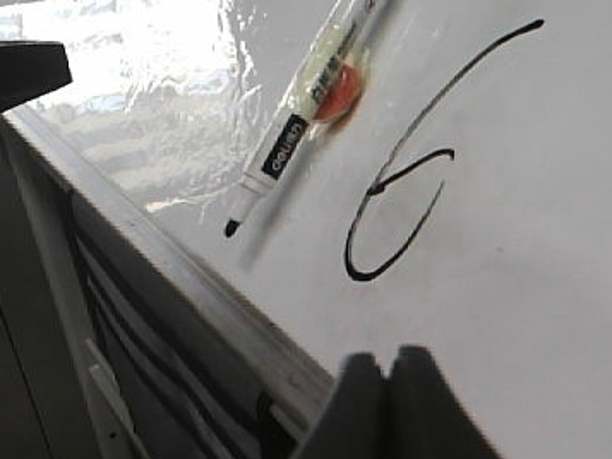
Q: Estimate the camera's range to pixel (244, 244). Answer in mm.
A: 381 mm
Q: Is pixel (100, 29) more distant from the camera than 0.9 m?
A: no
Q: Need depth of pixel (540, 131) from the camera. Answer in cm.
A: 28.3 cm
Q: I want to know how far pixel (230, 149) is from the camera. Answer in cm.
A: 42.6 cm
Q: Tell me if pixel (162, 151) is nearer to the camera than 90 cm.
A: yes
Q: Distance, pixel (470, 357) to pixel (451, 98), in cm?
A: 10.9 cm
